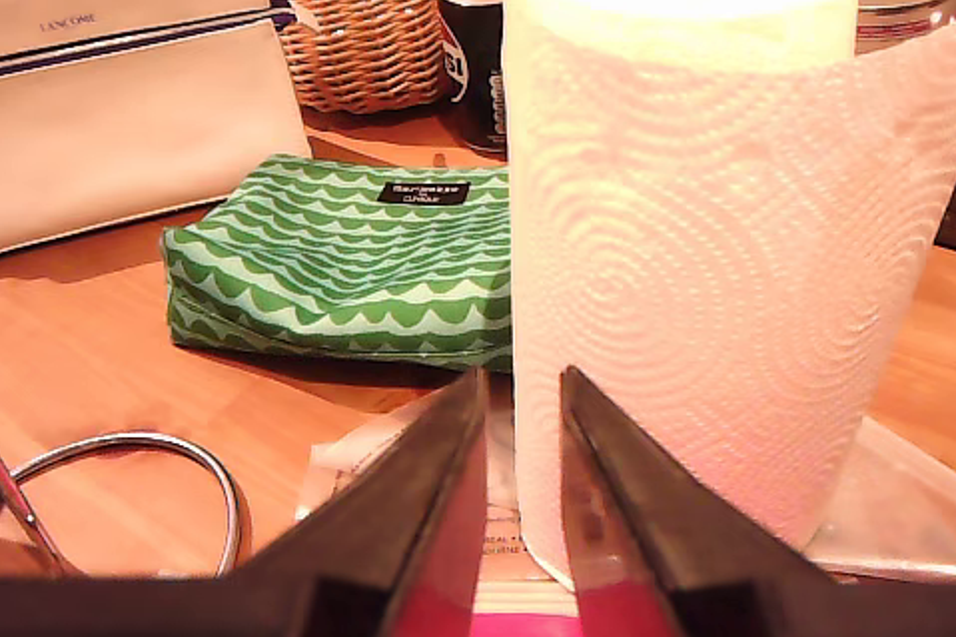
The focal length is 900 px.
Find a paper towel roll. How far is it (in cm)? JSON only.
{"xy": [731, 182], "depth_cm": 20.0}
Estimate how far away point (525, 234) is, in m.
0.255
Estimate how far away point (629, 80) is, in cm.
19.7
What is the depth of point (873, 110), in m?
0.194
